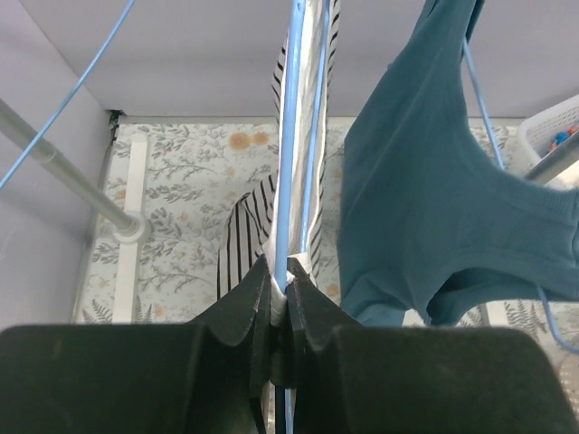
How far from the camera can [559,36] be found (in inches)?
21.31

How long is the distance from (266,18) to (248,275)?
510 millimetres

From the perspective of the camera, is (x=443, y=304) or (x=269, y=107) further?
(x=269, y=107)

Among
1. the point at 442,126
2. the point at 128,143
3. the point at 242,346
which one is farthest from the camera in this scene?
the point at 128,143

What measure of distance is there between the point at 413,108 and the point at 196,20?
351mm

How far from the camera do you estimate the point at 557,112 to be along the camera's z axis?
1.867 ft

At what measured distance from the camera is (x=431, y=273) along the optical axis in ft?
1.213

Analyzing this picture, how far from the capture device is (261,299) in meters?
0.097

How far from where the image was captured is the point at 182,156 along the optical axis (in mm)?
664

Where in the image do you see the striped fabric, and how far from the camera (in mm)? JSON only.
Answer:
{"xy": [245, 254], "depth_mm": 570}

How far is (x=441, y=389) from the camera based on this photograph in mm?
30

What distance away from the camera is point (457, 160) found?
30.8 cm

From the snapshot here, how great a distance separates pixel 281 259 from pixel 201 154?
1.901 feet

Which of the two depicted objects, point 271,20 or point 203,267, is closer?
point 271,20

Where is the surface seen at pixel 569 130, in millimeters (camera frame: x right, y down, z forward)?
(512, -160, 625)

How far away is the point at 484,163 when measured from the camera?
0.274 m

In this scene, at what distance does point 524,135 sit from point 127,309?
679 millimetres

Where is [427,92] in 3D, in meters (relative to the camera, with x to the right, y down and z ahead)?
(0.141, -0.124, 0.343)

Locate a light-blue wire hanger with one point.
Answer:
(289,136)
